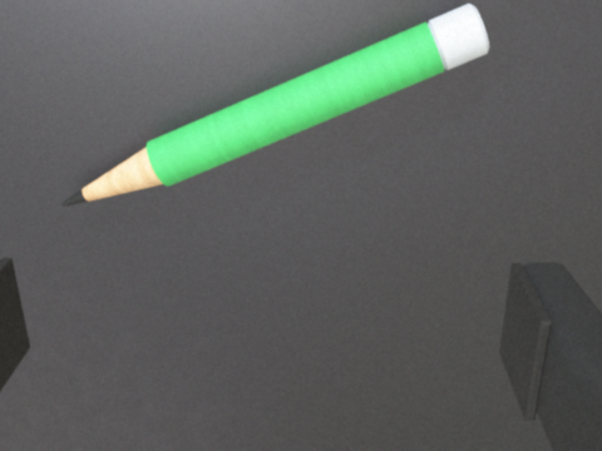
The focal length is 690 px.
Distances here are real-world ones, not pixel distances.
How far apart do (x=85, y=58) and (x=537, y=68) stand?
0.128m

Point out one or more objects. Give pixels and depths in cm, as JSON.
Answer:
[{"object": "marker", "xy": [299, 104], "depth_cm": 18.8}]

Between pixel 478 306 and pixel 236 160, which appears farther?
pixel 478 306

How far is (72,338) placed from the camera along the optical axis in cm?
23.9

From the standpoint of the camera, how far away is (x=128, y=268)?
8.92 inches

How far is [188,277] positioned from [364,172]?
67 mm

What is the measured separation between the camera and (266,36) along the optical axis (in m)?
0.194

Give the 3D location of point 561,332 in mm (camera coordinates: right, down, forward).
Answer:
(34, 14, 88)

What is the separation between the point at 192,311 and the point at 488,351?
10.2 cm

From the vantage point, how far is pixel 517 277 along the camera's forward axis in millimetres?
101

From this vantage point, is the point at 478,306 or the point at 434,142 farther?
the point at 478,306

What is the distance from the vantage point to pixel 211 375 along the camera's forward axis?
0.802ft

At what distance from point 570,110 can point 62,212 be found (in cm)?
15.7

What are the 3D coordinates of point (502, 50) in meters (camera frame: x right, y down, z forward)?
(0.057, -0.049, 0.194)

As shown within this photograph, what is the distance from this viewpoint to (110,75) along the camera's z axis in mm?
200

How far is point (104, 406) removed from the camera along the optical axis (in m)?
0.251

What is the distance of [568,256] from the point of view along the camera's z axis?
0.726ft
